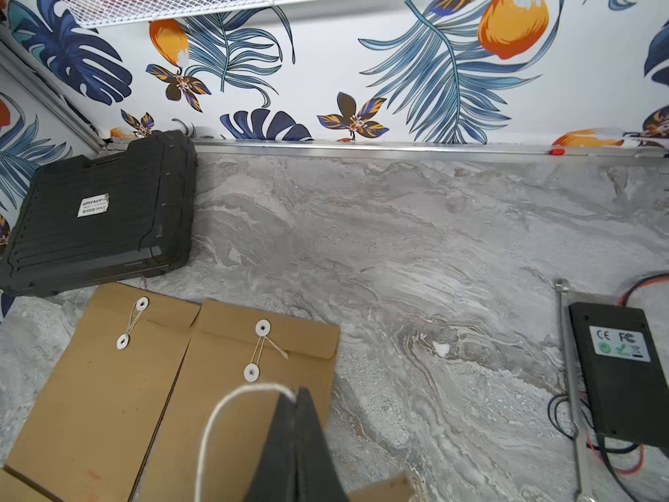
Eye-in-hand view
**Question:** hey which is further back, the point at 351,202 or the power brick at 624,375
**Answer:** The farther one is the point at 351,202.

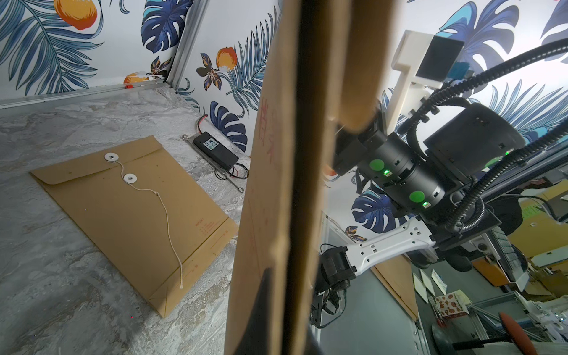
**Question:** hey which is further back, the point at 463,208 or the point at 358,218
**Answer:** The farther one is the point at 358,218.

